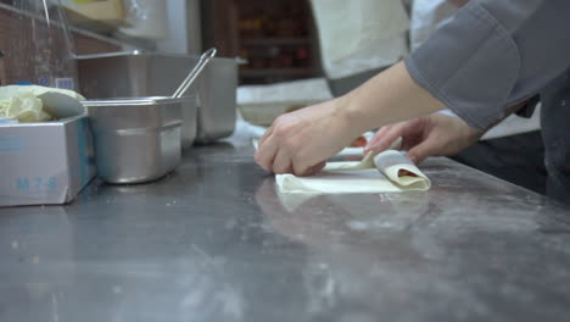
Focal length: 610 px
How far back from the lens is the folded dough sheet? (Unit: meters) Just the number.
1.18
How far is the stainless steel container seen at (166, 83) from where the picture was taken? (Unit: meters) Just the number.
1.49
